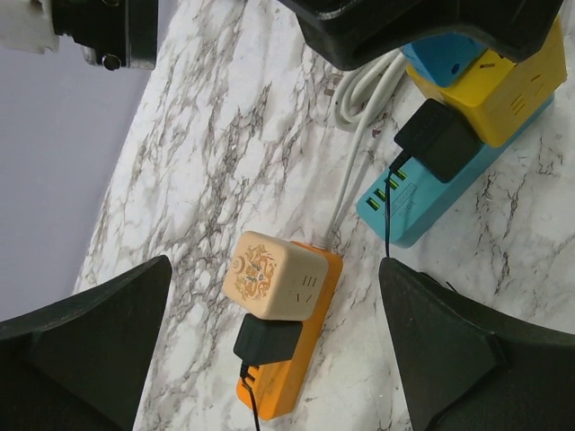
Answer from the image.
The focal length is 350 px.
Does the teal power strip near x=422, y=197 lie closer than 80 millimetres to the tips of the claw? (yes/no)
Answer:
no
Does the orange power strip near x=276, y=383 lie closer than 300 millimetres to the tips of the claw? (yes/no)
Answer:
yes
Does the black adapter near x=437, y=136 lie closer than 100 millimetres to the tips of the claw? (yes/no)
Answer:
no
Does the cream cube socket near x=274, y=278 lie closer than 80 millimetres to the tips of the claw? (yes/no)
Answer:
no
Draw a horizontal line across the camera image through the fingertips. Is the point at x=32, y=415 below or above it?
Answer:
below
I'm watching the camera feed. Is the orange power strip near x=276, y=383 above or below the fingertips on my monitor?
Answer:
below
